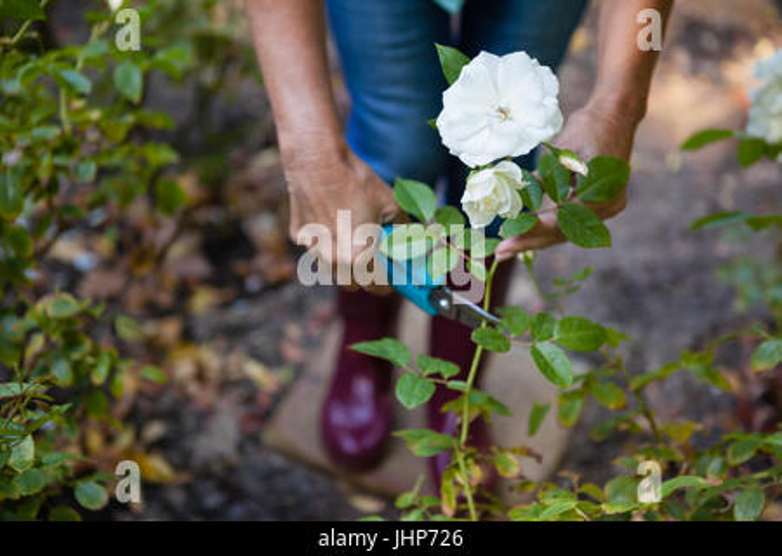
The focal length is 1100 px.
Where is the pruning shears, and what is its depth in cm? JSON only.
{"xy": [431, 291], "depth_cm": 80.9}
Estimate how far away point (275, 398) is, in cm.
120.7
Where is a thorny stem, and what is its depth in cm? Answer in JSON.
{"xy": [468, 391], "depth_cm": 76.3}
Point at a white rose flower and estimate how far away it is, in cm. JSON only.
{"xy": [499, 108], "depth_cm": 63.8}
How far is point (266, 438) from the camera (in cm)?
115.2
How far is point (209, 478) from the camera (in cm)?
111.1
